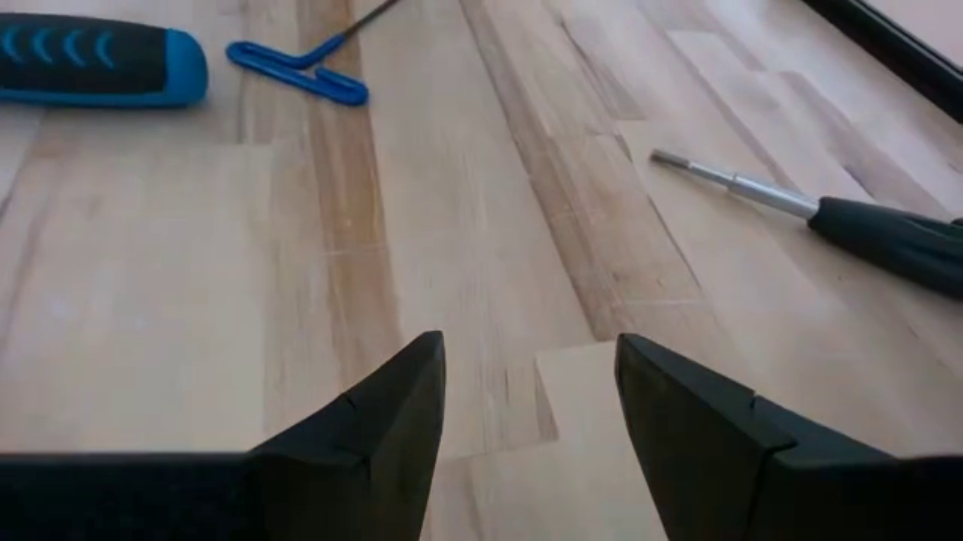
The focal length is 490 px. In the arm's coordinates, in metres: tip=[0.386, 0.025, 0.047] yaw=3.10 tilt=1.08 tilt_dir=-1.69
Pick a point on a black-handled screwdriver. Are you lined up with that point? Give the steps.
Black-handled screwdriver: pixel (905, 241)
Spot straight below the gripper: (499, 445)
Error right in the image: about 0.180 m
Error up in the image: about 0.096 m
Image right, in the arm's axes = (cos(yaw), sin(yaw)) = (cos(3.10), sin(3.10)) = (-0.999, 0.042)
Image up, in the arm's axes = (-sin(yaw), cos(yaw)) = (-0.042, -0.999)
Move = error right * image right + error up * image up = 0.180 * (-0.999, 0.042) + 0.096 * (-0.042, -0.999) = (-0.184, -0.088) m
New position = tip + move = (0.386, 0.025) + (-0.184, -0.088) = (0.202, -0.063) m
Distance to move = sqrt((-0.184)^2 + (-0.088)^2) = 0.204 m
Lined up (within 0.02 m)? 0.204 >= 0.02, so no
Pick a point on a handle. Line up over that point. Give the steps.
Handle: pixel (78, 60)
Spot straight below the gripper: (499, 445)
Error right in the image: about -0.172 m
Error up in the image: about 0.129 m
Image right, in the arm's axes = (cos(yaw), sin(yaw)) = (cos(3.10), sin(3.10)) = (-0.999, 0.042)
Image up, in the arm's axes = (-sin(yaw), cos(yaw)) = (-0.042, -0.999)
Move = error right * image right + error up * image up = -0.172 * (-0.999, 0.042) + 0.129 * (-0.042, -0.999) = (0.166, -0.136) m
New position = tip + move = (0.386, 0.025) + (0.166, -0.136) = (0.552, -0.111) m
Distance to move = sqrt(0.166^2 + (-0.136)^2) = 0.215 m
Lined up to begin with (within 0.02 m)? 0.215 >= 0.02, so no
